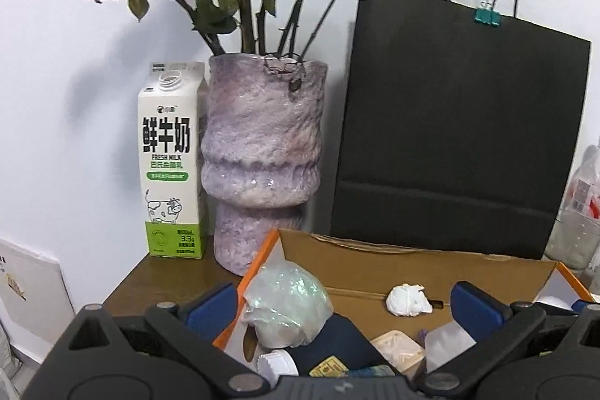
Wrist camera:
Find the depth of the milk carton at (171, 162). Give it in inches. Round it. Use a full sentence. Along the camera's viewing axis, the milk carton at (171, 162) is 13 inches out.
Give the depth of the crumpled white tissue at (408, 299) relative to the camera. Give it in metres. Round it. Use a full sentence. From the lens, the crumpled white tissue at (408, 299) is about 0.33 metres away.
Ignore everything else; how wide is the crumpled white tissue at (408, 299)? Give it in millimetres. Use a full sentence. The physical width of the crumpled white tissue at (408, 299) comes out to 43 millimetres.
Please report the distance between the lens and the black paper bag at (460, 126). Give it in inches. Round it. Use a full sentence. The z-distance from the camera to the black paper bag at (460, 126) is 12 inches.
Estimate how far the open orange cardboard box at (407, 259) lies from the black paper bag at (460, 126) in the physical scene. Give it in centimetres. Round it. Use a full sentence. Between the black paper bag at (460, 126) and the open orange cardboard box at (407, 259), the distance is 15 centimetres.
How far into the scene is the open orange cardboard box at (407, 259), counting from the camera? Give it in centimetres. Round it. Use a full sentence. From the lens, the open orange cardboard box at (407, 259) is about 34 centimetres away.
